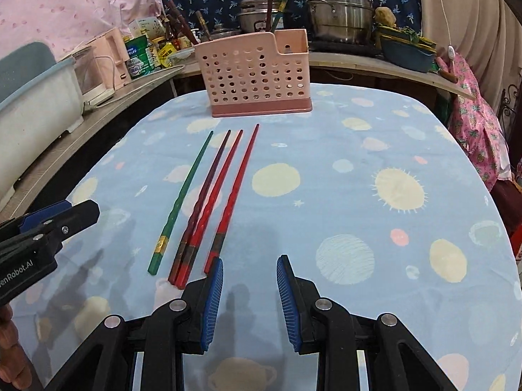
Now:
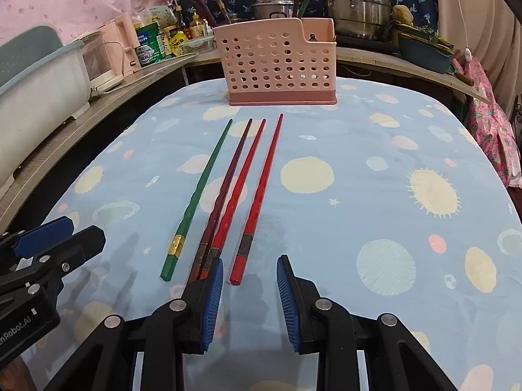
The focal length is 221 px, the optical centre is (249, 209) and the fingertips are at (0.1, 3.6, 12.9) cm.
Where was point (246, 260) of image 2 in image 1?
[218, 256]
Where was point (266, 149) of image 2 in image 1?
[241, 158]
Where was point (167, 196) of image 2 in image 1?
[153, 203]
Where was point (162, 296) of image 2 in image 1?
[149, 288]
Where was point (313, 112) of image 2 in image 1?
[288, 121]
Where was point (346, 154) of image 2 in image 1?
[314, 159]
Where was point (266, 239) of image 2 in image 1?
[235, 237]
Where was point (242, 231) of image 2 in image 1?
[216, 230]
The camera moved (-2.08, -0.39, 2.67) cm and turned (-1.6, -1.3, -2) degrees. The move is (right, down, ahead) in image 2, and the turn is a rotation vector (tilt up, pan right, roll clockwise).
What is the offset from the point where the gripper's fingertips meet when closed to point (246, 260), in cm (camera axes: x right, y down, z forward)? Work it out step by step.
Match in image 1: (218, 256)
Lens distortion: small
Corrected for the turn = (218, 256) rotated by (1.6, 1.3, 2) degrees = (222, 248)
Disparity in x = 222 − 246 = -24 px
Pixels from centre = 222 − 249 = -27 px
Depth = (focal length × move right − pixels from centre × move ahead) ÷ disparity = (221 × (-2.08) − (-27) × 2.67) ÷ (-24) = (-459.68 − (-72.09)) ÷ (-24) = -387.59 ÷ (-24) = 16.1 cm
Right of the camera ≈ -0.3 cm
Down from the camera ≈ 3.9 cm
From the fingertips = (right, down, depth) − fingertips = (-0.3, 3.9, 16.1) − (0.1, 3.6, 12.9) = (-0.4, 0.3, 3.2) cm
Is that point where the fingertips would close? no
